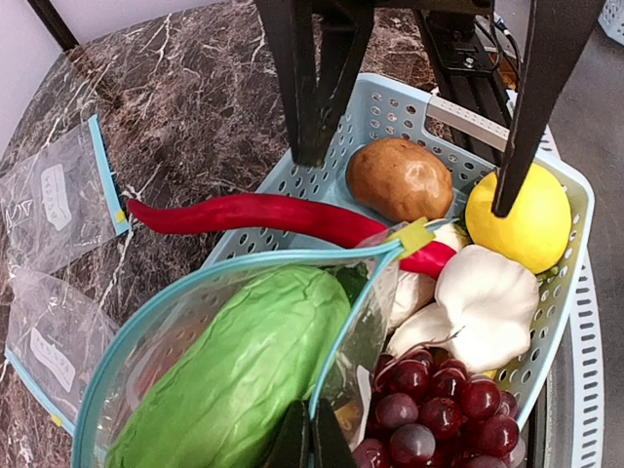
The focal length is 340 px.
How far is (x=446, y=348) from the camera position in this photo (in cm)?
17.6

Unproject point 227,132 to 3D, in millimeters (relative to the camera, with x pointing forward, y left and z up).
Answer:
(344, 82, 111)

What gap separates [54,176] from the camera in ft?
1.152

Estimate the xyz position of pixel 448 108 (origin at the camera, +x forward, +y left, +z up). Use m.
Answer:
(0.216, -0.105, 0.092)

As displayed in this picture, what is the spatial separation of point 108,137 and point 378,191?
0.348 meters

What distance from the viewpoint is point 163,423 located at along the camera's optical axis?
76mm

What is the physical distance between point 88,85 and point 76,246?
1.010ft

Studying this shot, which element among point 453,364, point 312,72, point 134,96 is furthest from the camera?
point 134,96

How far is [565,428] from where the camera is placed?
0.613 ft

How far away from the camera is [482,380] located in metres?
0.132

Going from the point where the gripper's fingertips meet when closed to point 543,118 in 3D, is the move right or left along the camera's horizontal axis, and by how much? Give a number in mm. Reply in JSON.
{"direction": "right", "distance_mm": 55}

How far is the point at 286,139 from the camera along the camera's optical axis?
0.328 metres

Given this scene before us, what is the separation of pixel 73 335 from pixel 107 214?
0.134 meters

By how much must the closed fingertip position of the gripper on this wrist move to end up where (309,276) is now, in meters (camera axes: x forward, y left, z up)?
(0.013, 0.001, 0.041)

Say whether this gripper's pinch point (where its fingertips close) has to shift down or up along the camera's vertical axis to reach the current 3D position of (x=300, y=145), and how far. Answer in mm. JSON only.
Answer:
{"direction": "up", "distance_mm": 82}

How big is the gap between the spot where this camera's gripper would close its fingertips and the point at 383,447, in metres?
0.058

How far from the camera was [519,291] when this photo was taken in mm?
164

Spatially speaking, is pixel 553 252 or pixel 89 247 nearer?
pixel 553 252

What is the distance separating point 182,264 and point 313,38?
24.6 cm

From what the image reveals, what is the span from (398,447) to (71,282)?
0.347 metres

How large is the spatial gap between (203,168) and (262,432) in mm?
293

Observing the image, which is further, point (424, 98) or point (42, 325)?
point (42, 325)

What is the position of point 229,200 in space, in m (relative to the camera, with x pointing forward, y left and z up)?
(0.191, 0.043, 0.020)

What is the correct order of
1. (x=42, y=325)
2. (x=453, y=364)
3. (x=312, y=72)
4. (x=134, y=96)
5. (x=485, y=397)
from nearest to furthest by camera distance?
(x=312, y=72)
(x=485, y=397)
(x=453, y=364)
(x=42, y=325)
(x=134, y=96)

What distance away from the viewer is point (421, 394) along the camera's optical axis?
144 mm

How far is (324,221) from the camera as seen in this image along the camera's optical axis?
19.5 centimetres

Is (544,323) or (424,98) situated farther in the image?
(424,98)
